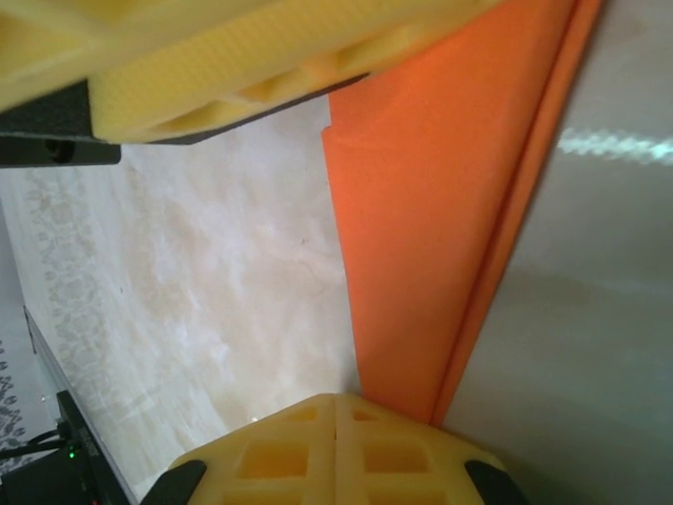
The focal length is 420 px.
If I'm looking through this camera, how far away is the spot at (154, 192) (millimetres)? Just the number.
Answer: 148
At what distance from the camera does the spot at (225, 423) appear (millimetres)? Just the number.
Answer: 147
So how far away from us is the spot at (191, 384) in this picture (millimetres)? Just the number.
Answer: 162
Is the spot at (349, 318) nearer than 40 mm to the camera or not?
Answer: nope
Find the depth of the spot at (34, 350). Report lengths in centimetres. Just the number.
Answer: 58.6
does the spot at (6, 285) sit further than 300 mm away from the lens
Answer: yep
